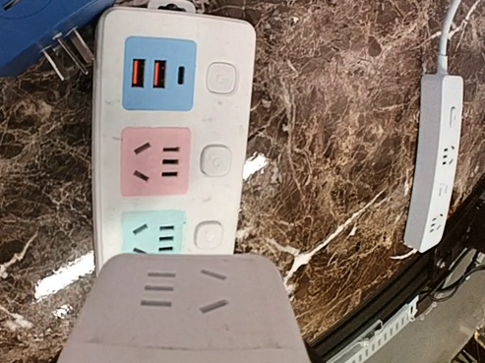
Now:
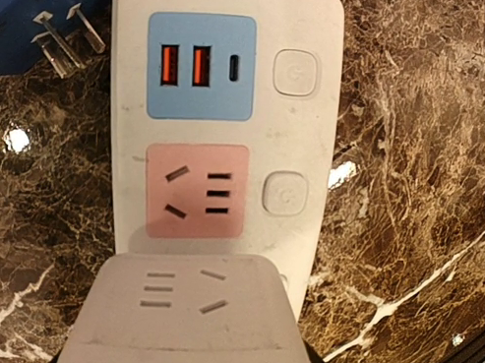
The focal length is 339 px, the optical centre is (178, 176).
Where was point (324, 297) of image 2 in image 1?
[250, 248]
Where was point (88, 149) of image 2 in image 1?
[68, 135]
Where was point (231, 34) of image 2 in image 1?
[179, 52]
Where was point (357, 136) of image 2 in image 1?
[266, 122]
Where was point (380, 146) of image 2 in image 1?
[284, 129]
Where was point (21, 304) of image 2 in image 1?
[5, 275]
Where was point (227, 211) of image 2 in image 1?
[177, 174]
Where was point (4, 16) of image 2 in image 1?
[45, 35]
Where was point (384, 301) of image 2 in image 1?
[299, 251]
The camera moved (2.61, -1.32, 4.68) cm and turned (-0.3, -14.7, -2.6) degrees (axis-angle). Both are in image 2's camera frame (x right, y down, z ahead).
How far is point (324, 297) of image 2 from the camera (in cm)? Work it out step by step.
Match in image 1: (250, 248)
Lens distortion: too large to triangulate
Depth by eye ≈ 16.7 cm
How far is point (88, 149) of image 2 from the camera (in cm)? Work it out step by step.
Match in image 1: (68, 135)
Lens distortion: small
Without the rotation = (68, 135) rotated by (0.3, 14.7, 2.6) degrees = (160, 132)
Parallax in x = 160 - 88 = 72 px
Pixels from centre = 160 - 178 = -18 px
Depth = (focal length · move right - pixels from centre · move ahead) / parallax = (339 · 2.61 - (-18) · 4.68) / 72 = (884.79 - (-84.24)) / 72 = 969.03 / 72 = 13.5 cm
